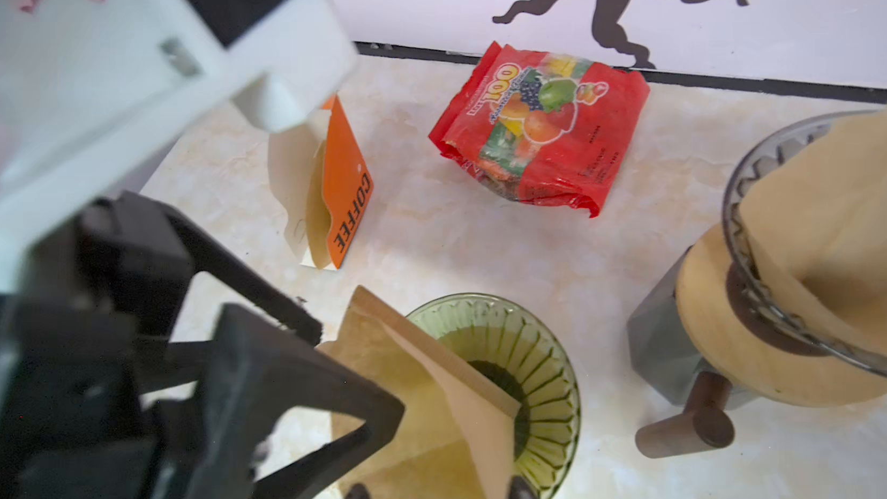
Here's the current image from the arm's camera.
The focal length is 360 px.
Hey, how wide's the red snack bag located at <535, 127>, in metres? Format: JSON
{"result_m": 0.182}
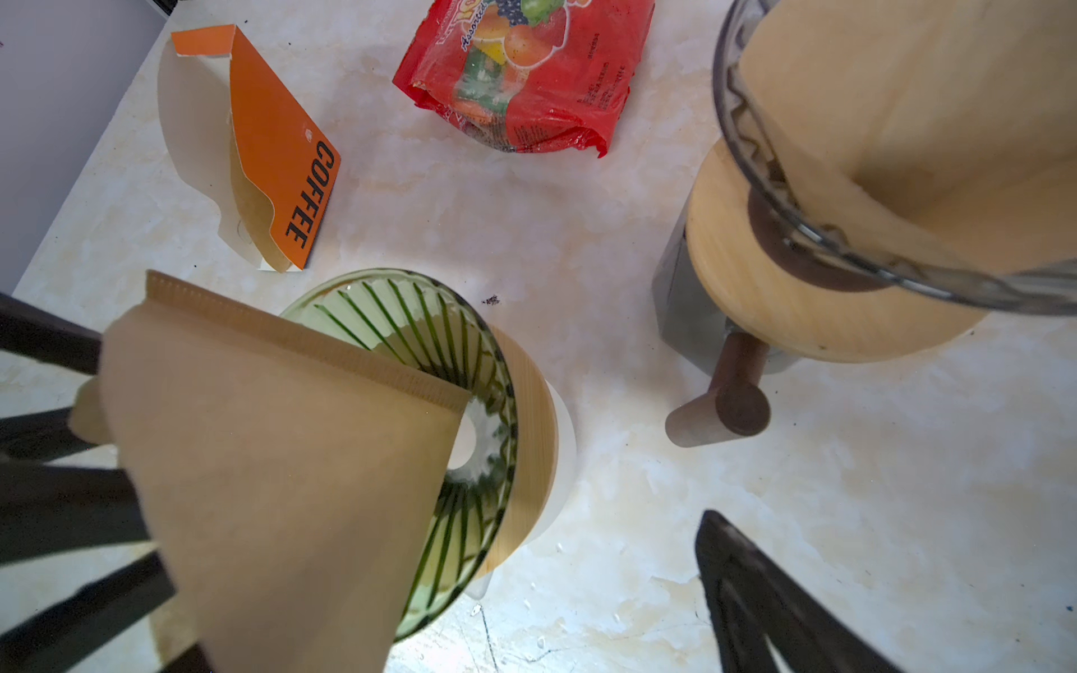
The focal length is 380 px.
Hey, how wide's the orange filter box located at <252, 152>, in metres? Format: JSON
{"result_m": 0.094}
